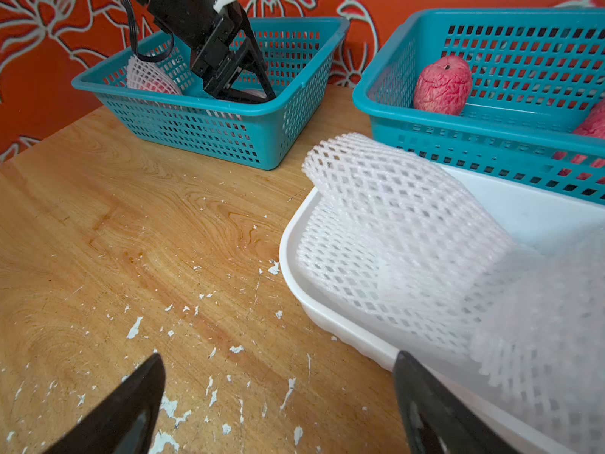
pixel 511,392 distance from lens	0.15 m.
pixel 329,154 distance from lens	0.20 m.
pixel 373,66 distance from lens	0.27 m.
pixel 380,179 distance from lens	0.18 m.
